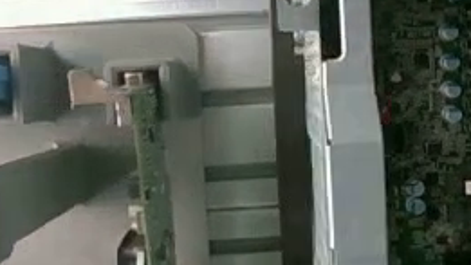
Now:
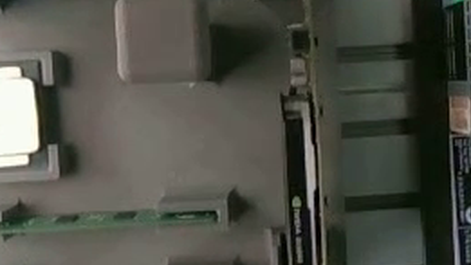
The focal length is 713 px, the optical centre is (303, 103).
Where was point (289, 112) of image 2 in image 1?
[127, 259]
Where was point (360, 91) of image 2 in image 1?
[229, 209]
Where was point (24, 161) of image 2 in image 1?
out of view
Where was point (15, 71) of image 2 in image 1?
out of view
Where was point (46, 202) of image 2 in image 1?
out of view
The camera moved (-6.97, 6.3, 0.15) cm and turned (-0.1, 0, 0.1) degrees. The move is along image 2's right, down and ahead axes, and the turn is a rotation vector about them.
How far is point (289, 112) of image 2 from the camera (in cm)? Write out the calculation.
In image 1: (127, 259)
Lens distortion: small
Without the rotation = (127, 259) rotated by (0.1, 0, -0.1) degrees = (127, 258)
Parallax in x = 127 − 289 = -162 px
Pixels from centre = 127 − 303 = -176 px
Depth = (focal length × move right − pixels from centre × move ahead) / parallax = (713 × (-6.97) − (-176) × 0.15) / (-162) = (-4969.61 − (-26.4)) / (-162) = -4943.21 / (-162) = 30.5 cm
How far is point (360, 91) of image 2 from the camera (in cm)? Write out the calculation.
In image 1: (229, 209)
Lens distortion: small
Without the rotation = (229, 209) rotated by (0.1, 0, -0.1) degrees = (229, 208)
Parallax in x = 229 − 360 = -131 px
Pixels from centre = 229 − 303 = -74 px
Depth = (focal length × move right − pixels from centre × move ahead) / parallax = (713 × (-6.97) − (-74) × 0.15) / (-131) = (-4969.61 − (-11.1)) / (-131) = -4958.51 / (-131) = 37.9 cm
